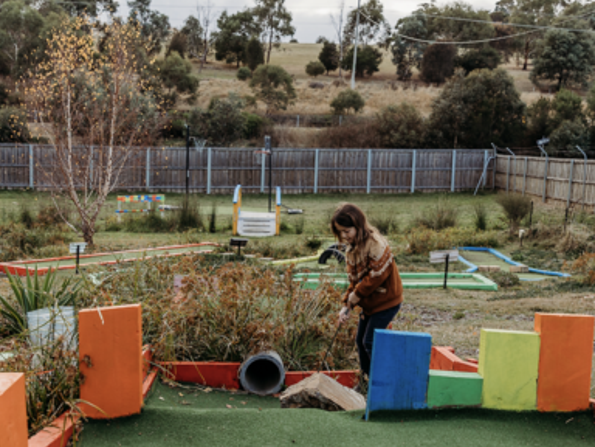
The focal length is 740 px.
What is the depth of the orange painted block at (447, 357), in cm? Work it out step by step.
Endpoints: (430, 360), (470, 363)
Real size ≈ 26.4 cm
Apparent size = √((470 - 430)² + (363 - 360)²) = 40 px
Depth = focal length · real size / apparent size = 740 · 26.4 / 40 = 488.4 cm
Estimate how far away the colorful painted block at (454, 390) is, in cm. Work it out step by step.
Endpoints: (427, 388), (482, 388)
Real size ≈ 27.8 cm
Apparent size = 482 - 427 = 55 px
Depth = focal length · real size / apparent size = 740 · 27.8 / 55 = 374.0 cm
